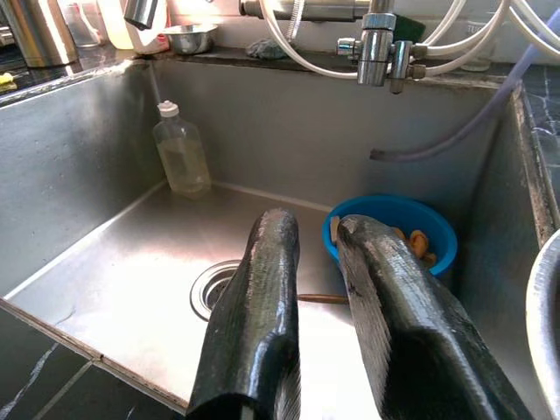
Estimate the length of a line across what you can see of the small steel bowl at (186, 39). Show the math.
True size ≈ 7.0 cm
Opposite edges: (168, 39), (213, 39)
Size in the image = 213 - 168 = 45 px
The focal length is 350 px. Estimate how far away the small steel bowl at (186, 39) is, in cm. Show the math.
Depth = focal length × true size / size in the image = 350 × 7.0 / 45 = 54.4 cm
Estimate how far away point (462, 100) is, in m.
0.39
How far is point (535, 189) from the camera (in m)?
0.20
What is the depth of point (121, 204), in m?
0.58
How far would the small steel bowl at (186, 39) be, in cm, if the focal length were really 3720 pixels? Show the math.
Depth = focal length × true size / size in the image = 3720 × 7.0 / 45 = 578.7 cm
